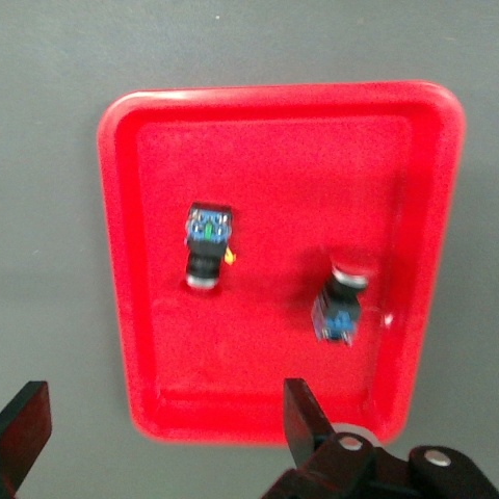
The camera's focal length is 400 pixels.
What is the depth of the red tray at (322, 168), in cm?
32.6
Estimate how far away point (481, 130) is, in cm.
30.9
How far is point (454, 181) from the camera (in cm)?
32.4
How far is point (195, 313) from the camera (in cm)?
38.6
